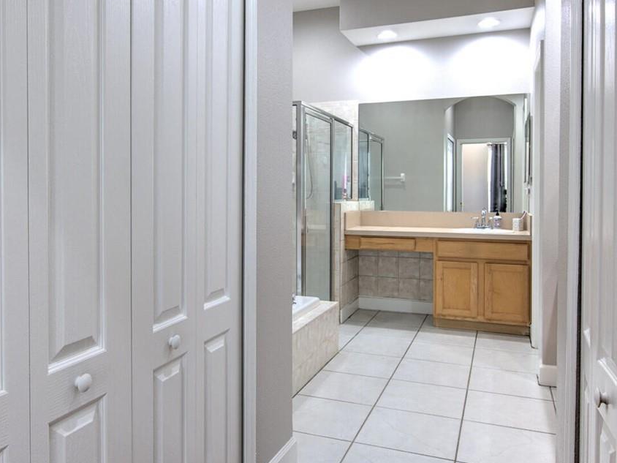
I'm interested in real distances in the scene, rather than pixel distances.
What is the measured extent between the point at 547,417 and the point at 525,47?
9.72ft

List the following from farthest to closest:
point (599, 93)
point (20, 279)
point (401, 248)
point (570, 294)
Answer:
point (401, 248)
point (570, 294)
point (599, 93)
point (20, 279)

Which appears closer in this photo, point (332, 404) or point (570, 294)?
point (570, 294)

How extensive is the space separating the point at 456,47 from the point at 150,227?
396 cm

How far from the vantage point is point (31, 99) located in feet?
3.16

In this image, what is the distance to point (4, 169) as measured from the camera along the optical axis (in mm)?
910

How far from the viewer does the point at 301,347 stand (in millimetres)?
3221

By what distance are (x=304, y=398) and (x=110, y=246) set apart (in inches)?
84.7

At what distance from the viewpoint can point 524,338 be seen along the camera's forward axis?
14.4ft

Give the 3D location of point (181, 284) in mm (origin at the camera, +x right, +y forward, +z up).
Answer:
(-370, 1523, -150)

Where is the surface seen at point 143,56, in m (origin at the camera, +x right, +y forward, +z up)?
(-0.41, 1.28, 0.44)

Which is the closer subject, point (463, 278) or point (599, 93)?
point (599, 93)

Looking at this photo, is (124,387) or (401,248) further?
(401,248)

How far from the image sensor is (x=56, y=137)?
40.8 inches

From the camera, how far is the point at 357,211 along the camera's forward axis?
4962mm

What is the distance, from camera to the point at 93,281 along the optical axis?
1162 millimetres

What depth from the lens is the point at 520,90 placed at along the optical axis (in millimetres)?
4460

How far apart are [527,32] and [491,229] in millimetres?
1656

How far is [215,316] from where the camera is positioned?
1714 millimetres

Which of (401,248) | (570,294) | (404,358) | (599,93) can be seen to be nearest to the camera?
(599,93)

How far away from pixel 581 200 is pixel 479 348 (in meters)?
2.88

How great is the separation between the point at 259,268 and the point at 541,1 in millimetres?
2759

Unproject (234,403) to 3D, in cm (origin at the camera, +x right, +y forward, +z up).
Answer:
(-26, 185, -59)
